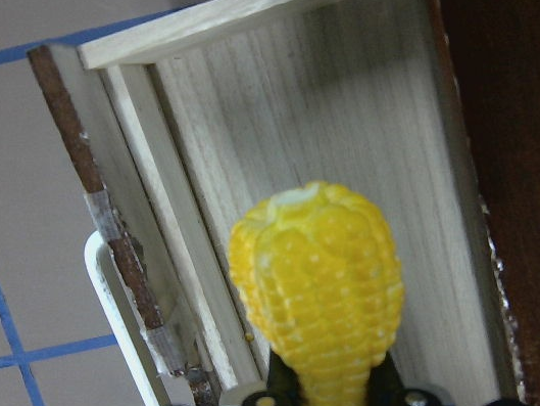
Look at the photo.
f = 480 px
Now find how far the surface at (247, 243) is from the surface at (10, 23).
It's about 31.6 centimetres.

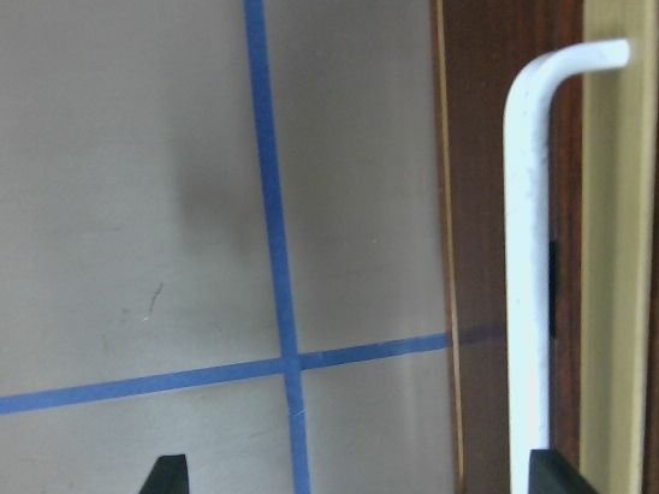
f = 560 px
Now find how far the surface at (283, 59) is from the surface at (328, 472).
It's about 25.3 centimetres.

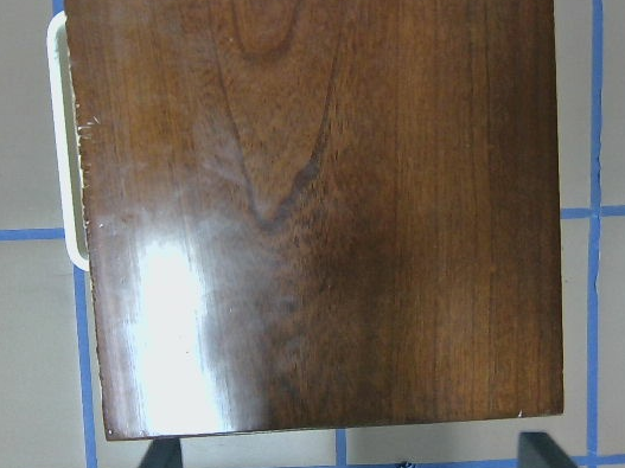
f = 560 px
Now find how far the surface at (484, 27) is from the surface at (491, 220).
It's about 9.0 centimetres.

